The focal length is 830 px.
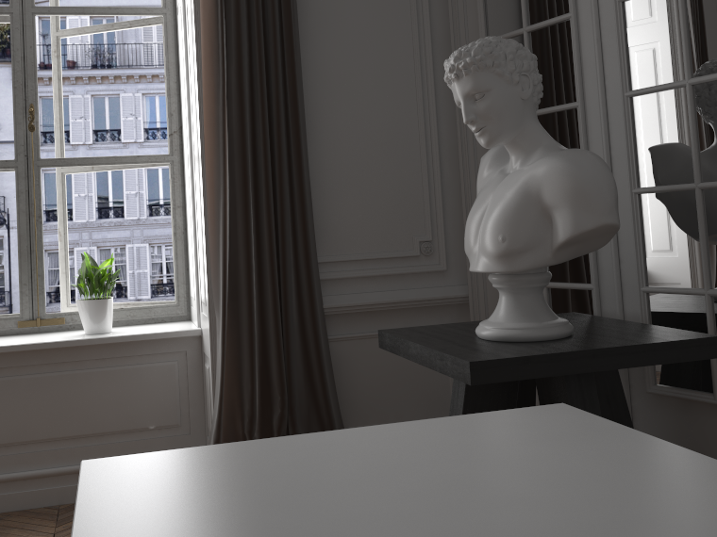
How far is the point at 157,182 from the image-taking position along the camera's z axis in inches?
266

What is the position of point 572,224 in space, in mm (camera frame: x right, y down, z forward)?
(583, -122, 2316)

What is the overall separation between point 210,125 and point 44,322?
4.33 feet

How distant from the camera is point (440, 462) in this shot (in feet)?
4.33

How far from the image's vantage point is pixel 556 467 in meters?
1.27

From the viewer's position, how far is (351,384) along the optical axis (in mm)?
3604

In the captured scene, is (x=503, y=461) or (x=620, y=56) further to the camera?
(x=620, y=56)

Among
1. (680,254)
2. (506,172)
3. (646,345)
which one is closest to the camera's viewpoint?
(646,345)

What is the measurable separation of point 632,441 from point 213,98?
2.35 m

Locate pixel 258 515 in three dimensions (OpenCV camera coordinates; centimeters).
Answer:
(-13, 32, 112)

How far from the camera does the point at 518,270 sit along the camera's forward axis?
2.43 m

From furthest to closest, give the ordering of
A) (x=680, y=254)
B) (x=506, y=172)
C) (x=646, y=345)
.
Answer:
(x=680, y=254), (x=506, y=172), (x=646, y=345)

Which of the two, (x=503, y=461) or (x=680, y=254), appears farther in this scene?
(x=680, y=254)

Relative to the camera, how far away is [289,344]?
3343 mm

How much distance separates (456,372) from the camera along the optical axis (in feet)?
7.47

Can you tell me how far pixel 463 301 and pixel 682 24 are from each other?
1.51m

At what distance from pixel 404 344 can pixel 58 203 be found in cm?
246

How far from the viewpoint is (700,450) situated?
9.18 ft

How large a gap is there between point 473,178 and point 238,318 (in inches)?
45.4

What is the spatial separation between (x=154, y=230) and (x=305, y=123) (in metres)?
3.62

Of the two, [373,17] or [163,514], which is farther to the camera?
[373,17]

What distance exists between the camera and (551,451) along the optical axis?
53.1 inches

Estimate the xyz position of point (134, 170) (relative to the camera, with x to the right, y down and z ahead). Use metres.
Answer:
(-1.84, -0.79, 6.71)
